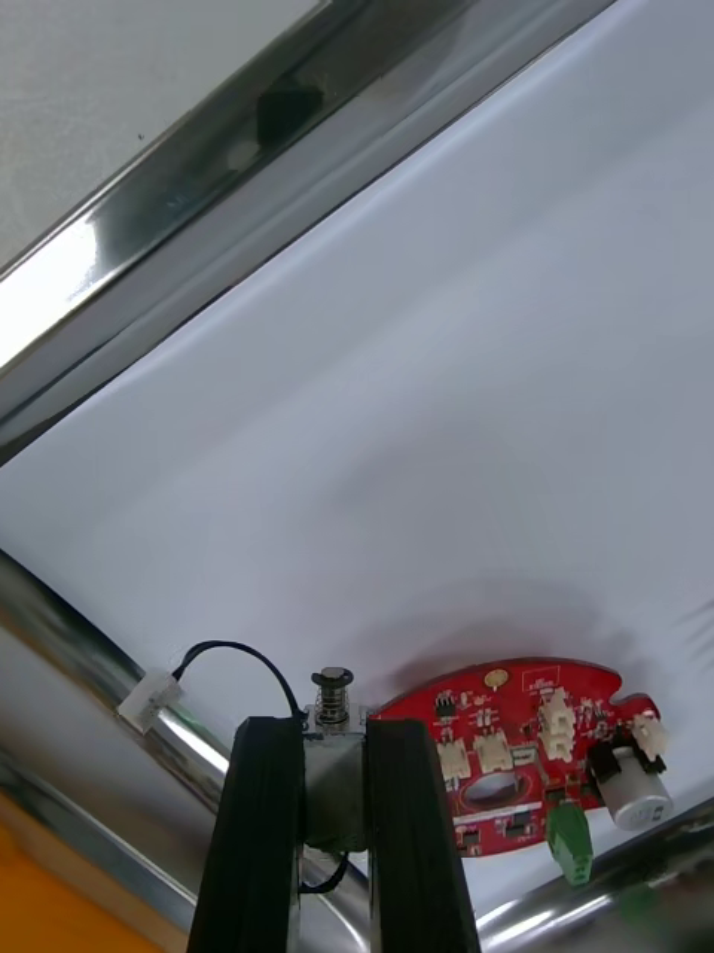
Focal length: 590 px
I'm curious how wide the green connector is. Answer: 1.3 centimeters.
Report the depth value at the board. Answer: 14.9 centimeters.
Quick one: depth of the green connector? Answer: 17.0 centimeters.
